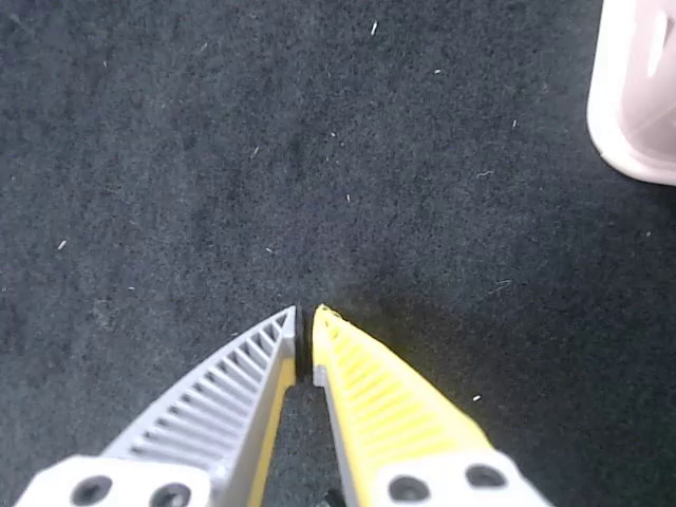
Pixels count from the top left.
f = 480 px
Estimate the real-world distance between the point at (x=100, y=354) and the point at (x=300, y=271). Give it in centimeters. around 6.5 cm
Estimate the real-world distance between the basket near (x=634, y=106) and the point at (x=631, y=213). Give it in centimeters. around 2.9 cm
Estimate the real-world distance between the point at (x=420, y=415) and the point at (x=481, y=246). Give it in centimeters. around 5.9 cm
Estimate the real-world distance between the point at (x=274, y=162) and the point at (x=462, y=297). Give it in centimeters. around 6.8 cm
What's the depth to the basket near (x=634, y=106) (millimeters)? around 122 mm
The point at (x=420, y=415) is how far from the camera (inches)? around 3.5 in
